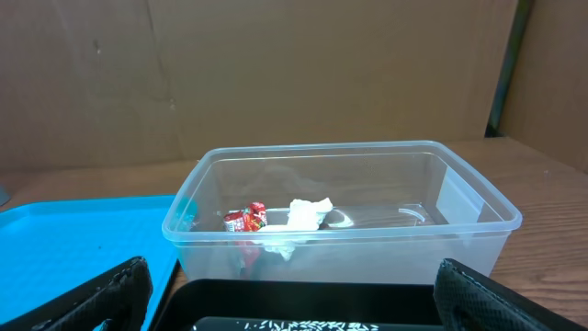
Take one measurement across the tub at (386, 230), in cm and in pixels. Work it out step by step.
Real span ≈ 30.1 cm
Edge pixels: (168, 212), (519, 212)
Span in the image = 519 - 168 = 351 px
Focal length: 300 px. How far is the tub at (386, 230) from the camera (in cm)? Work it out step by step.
Distance from the camera = focal length × real span / span in the image = 300 × 30.1 / 351 = 25.7 cm
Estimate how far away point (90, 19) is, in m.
0.488
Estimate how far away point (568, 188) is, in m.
0.427
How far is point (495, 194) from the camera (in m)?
0.268
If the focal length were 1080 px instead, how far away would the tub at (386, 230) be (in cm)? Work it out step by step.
Distance from the camera = focal length × real span / span in the image = 1080 × 30.1 / 351 = 92.6 cm
